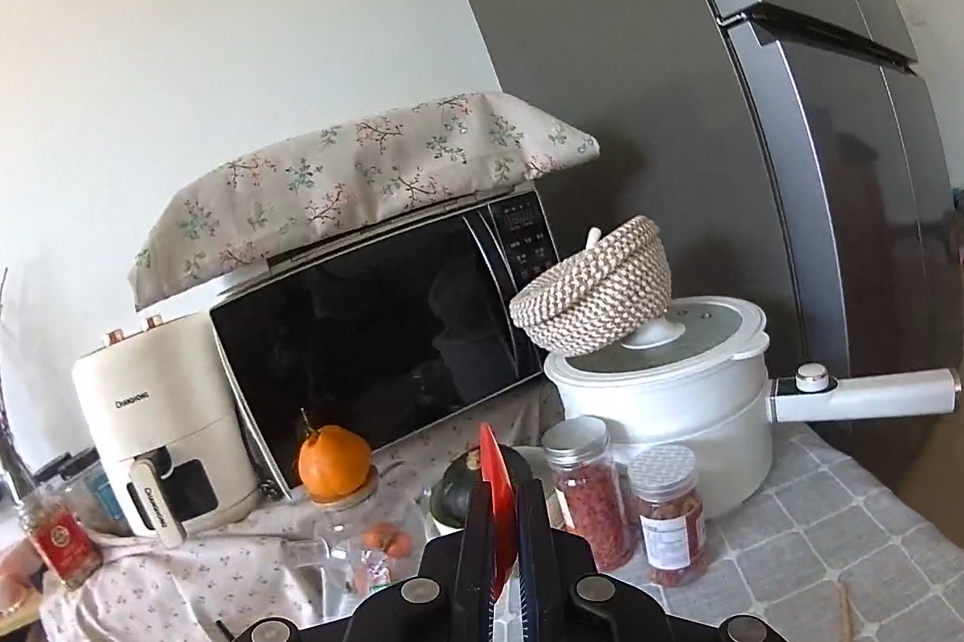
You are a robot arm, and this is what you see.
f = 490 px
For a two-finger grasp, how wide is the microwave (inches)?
10.2

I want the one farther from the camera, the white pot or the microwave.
microwave

